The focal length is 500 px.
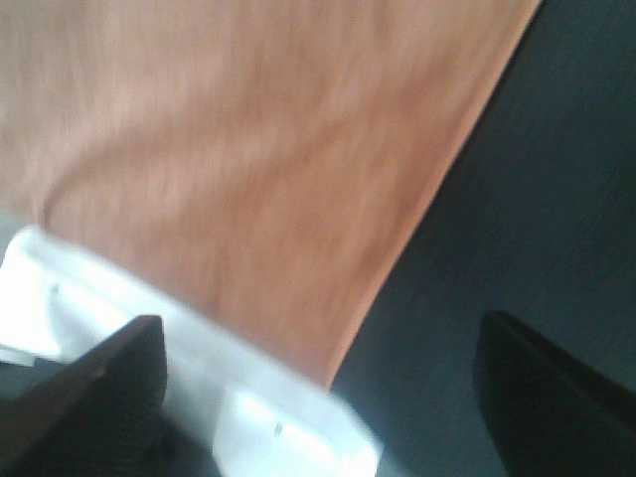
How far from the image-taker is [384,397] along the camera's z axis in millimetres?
249

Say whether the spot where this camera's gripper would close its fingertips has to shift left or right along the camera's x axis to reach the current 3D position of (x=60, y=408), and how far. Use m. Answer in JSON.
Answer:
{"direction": "left", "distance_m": 0.040}

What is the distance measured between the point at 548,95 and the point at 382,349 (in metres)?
0.134

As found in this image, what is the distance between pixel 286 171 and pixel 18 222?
18.2 cm

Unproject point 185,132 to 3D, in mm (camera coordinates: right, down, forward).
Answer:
(-67, -45, 251)

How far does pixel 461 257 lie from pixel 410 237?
24 millimetres

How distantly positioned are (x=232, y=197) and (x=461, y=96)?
119 millimetres

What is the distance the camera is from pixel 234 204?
25.1 centimetres

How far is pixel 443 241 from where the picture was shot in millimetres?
221

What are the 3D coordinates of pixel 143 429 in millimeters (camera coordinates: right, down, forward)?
(-37, 45, 108)

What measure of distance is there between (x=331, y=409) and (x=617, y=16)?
0.213m

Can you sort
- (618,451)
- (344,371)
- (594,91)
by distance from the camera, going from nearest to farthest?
1. (618,451)
2. (594,91)
3. (344,371)

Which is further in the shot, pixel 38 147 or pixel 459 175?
pixel 38 147

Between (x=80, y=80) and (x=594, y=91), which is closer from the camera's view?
(x=594, y=91)

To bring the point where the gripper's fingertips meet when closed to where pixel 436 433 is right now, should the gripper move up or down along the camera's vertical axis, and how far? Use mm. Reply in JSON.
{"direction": "down", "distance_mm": 72}

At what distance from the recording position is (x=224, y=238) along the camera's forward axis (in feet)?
0.846

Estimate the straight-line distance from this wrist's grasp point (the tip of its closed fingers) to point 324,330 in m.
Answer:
0.131

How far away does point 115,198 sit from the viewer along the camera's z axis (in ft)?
0.906

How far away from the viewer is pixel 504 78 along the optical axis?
0.197 meters

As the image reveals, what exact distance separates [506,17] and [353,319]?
0.147m

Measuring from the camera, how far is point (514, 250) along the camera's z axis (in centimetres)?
21.1

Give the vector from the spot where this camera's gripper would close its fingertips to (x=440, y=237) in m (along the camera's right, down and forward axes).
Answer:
(0.054, -0.024, 0.100)

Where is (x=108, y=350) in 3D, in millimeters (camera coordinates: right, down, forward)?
(-40, 25, 96)

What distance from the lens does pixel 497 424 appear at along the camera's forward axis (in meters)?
0.108

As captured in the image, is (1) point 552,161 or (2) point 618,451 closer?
(2) point 618,451

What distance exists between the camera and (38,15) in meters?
0.265

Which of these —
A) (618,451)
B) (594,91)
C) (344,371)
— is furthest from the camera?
(344,371)
